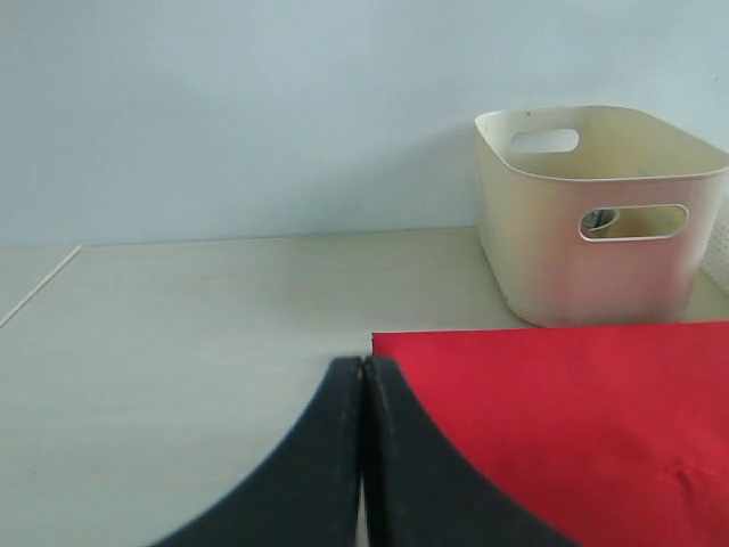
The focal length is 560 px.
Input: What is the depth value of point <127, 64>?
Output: Roughly 60.7 centimetres.
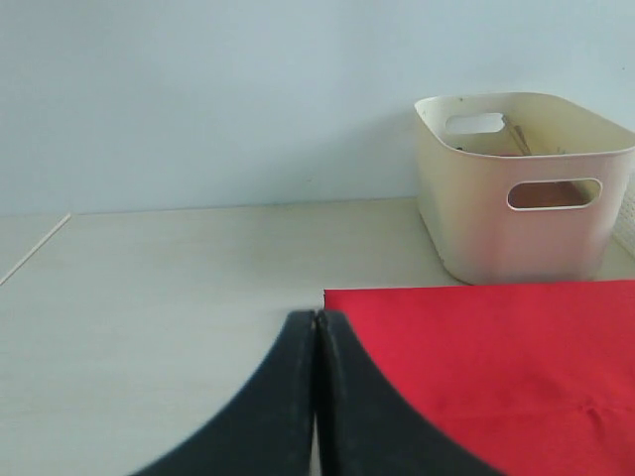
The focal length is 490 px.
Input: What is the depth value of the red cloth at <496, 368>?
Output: Roughly 37.9 centimetres.
